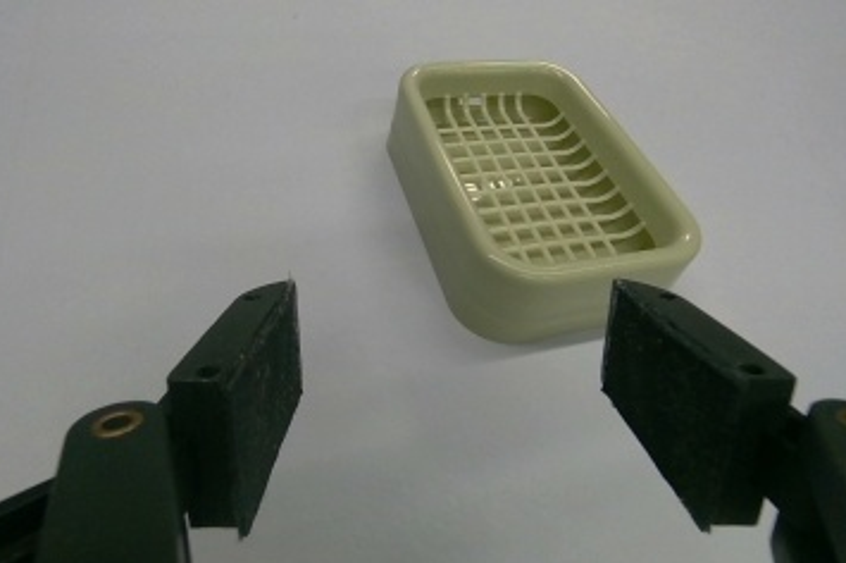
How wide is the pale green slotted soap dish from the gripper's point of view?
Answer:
3.6 inches
